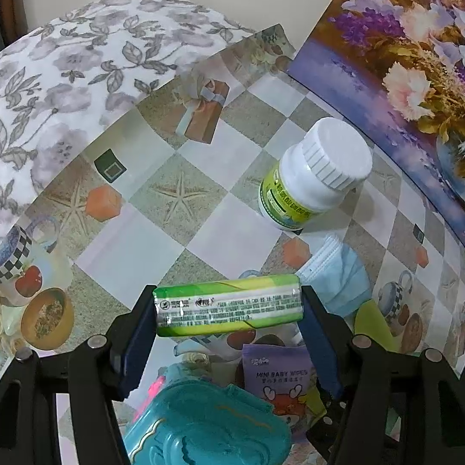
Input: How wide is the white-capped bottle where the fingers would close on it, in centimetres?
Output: 5.6
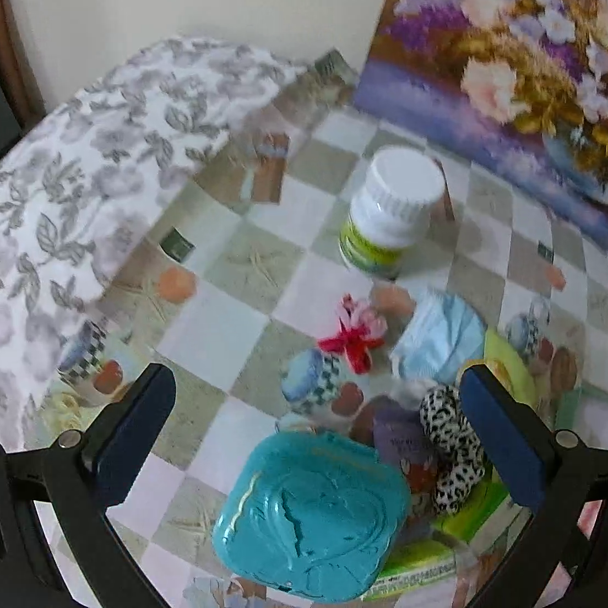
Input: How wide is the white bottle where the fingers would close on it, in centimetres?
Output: 5.5
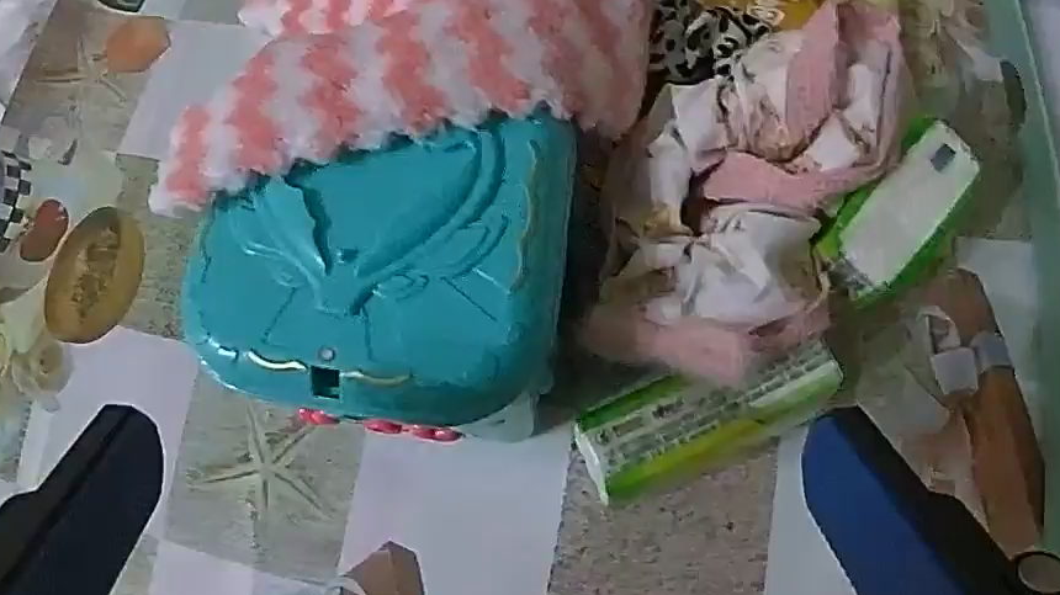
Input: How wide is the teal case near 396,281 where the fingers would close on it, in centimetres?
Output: 5.7
